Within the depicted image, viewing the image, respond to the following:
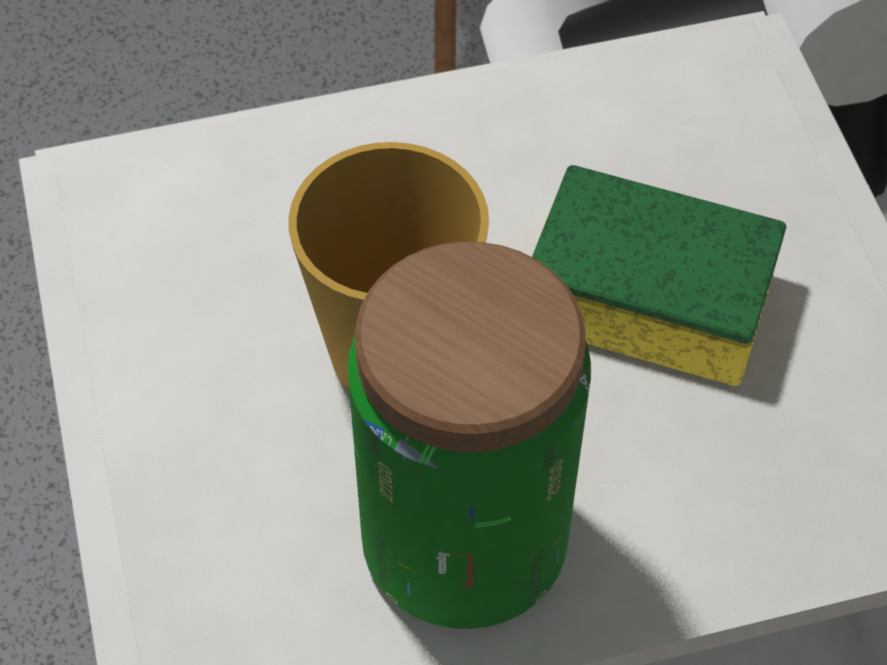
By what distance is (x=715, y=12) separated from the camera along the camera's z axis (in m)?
1.054

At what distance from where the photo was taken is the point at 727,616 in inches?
24.60

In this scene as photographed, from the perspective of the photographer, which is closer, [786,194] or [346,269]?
[346,269]

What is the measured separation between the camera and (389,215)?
0.660 meters

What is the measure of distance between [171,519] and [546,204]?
0.210 metres

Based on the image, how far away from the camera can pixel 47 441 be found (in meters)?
2.158

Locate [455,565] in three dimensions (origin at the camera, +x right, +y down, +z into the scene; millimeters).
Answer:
(4, 78, 573)

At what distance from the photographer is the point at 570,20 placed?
1.160m

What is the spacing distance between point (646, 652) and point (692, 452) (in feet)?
0.278

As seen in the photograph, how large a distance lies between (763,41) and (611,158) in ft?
0.329

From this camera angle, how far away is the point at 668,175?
73.9cm

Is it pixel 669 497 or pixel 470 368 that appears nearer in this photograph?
pixel 470 368

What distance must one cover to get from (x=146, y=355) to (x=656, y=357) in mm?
204

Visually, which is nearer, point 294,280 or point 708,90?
point 294,280

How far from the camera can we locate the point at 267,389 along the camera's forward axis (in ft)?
2.226

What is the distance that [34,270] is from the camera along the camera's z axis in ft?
7.559

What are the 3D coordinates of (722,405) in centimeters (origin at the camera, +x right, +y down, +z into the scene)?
(11.0, 2.9, 67.5)
